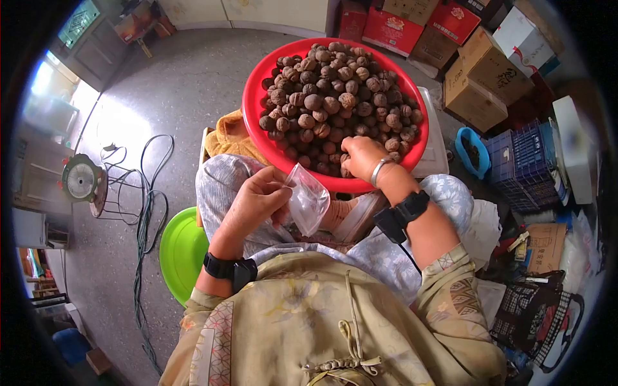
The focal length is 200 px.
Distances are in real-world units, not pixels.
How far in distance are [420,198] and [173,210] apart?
113.3cm

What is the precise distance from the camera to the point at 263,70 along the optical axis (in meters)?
0.444

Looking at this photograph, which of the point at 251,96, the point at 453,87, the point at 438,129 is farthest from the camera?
the point at 453,87

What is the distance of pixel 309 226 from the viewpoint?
30.4 centimetres

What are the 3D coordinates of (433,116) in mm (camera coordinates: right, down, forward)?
(466, -309, 624)

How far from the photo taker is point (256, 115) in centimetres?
42.5

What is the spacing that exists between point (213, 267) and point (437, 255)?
0.374 metres

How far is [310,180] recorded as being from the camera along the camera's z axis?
337 millimetres

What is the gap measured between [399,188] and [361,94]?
10.10 inches

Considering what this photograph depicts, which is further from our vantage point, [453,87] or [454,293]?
[453,87]

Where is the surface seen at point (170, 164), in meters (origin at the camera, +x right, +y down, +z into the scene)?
(-0.847, -0.188, 0.936)

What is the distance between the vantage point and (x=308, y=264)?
1.157 feet

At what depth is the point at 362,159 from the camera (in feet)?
1.126

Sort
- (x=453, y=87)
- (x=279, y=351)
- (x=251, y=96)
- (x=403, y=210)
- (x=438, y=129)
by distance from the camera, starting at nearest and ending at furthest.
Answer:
(x=279, y=351)
(x=403, y=210)
(x=251, y=96)
(x=438, y=129)
(x=453, y=87)

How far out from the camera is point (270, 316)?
212 millimetres

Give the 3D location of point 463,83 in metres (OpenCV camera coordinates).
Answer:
(0.856, -0.643, 0.750)

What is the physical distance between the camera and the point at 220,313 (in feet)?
0.647

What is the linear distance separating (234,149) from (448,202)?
552 millimetres

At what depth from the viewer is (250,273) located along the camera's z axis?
27.6 centimetres

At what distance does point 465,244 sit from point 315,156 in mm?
620

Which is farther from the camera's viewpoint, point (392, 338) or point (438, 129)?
point (438, 129)

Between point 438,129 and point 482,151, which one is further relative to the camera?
point 482,151

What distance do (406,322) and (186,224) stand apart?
2.975 ft
